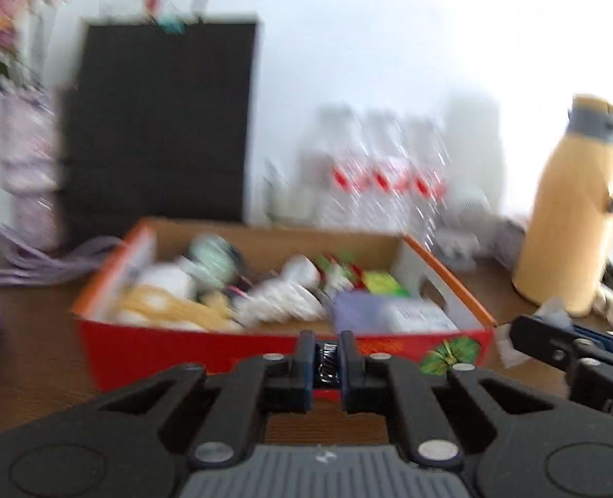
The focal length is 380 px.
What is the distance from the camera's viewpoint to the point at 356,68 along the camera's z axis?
1.765 feet

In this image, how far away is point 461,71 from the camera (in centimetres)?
54.8

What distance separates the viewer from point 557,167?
0.449 meters

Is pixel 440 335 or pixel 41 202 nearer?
pixel 440 335

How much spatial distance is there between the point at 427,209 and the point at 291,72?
29.7 centimetres

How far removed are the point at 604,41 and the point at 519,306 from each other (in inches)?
23.96

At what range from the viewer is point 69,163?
440 millimetres

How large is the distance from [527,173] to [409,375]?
0.687m

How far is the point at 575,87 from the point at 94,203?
2.826 feet

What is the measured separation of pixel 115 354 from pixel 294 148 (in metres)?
0.421

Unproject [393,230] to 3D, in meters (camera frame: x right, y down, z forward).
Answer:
(0.135, -0.030, 0.586)

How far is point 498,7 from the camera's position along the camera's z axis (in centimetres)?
50.5

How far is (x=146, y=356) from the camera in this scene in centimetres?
25.2

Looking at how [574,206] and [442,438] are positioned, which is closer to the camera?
[442,438]

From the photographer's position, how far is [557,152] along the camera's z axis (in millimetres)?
455

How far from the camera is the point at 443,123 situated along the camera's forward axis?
549mm

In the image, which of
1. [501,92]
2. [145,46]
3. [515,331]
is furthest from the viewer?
[501,92]

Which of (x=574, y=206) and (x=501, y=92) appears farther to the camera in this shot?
(x=501, y=92)

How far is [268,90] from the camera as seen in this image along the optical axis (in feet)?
1.772

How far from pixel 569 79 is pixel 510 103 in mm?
163

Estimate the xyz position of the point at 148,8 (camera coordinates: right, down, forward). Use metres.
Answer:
(-0.222, -0.328, 0.418)

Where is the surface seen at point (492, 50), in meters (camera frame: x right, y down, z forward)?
(0.314, -0.341, 0.537)

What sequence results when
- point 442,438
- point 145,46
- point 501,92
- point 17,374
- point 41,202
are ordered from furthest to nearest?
point 501,92 > point 41,202 > point 145,46 > point 17,374 > point 442,438
